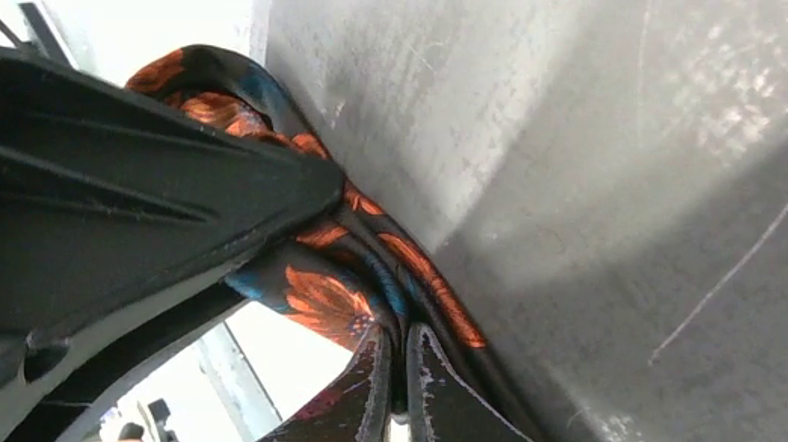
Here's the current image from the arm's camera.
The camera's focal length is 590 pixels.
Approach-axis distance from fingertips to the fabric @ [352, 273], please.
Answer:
Approximately 9 millimeters.
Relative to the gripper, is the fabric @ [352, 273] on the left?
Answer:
yes
